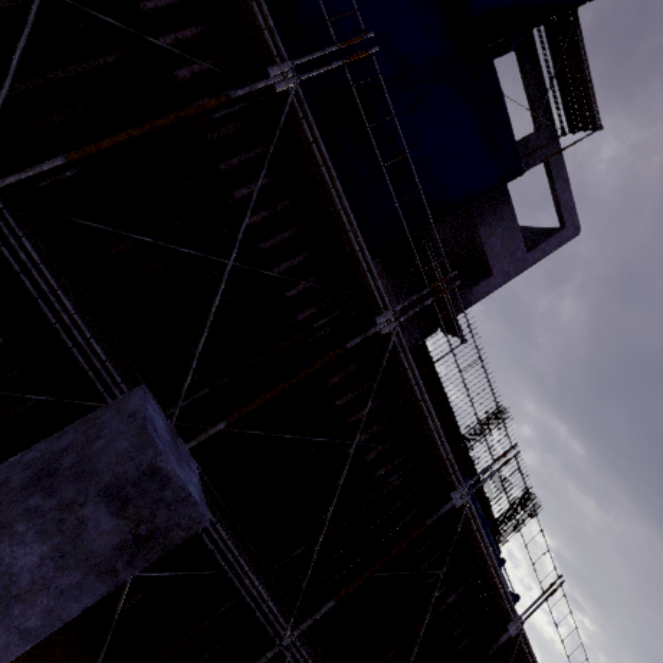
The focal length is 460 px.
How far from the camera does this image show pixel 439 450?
30.7 feet

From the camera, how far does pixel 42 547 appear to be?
7.03 feet

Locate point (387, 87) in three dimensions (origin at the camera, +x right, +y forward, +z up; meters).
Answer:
(1.51, 11.57, 6.50)

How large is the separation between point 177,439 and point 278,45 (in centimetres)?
546

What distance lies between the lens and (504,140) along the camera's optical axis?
1332cm

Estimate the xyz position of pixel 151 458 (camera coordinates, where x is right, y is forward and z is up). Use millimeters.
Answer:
(-816, 2227, -570)

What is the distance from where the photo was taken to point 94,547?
223 cm

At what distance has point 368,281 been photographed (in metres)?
7.28

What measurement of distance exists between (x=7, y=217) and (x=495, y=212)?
14708 mm

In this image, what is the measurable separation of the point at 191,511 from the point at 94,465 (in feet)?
1.69

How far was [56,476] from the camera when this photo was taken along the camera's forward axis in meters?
2.14

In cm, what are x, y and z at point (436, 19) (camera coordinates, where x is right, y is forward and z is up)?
(288, 1162, 850)

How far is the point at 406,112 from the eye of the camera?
1194 cm

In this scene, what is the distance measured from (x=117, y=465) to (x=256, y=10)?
5.93 m

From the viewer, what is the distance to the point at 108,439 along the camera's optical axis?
2.26m

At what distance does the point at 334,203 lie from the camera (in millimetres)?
7298
